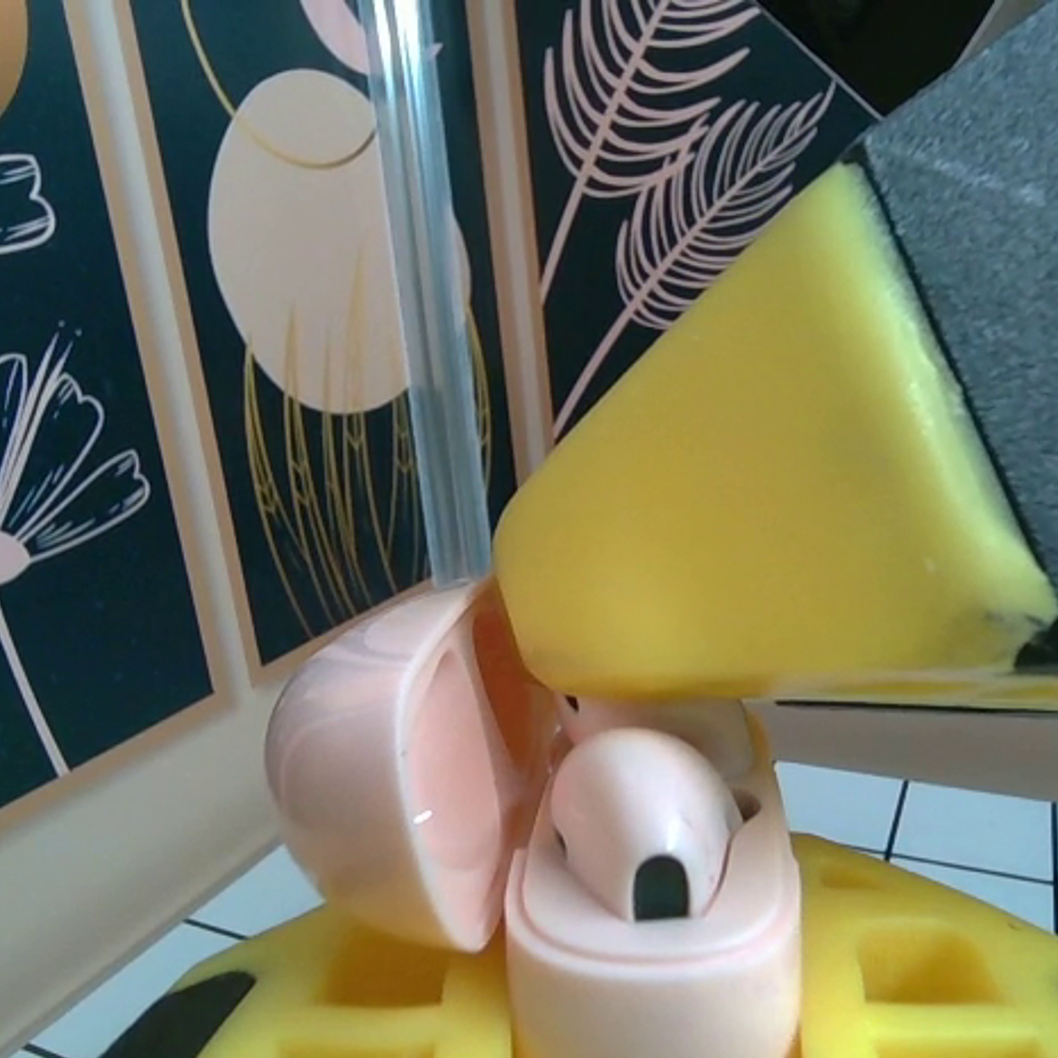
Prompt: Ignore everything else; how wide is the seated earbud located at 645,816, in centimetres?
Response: For the seated earbud located at 645,816, the width is 1.3 centimetres.

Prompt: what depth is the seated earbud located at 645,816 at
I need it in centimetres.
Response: The estimated depth of the seated earbud located at 645,816 from the camera is 6.1 centimetres.

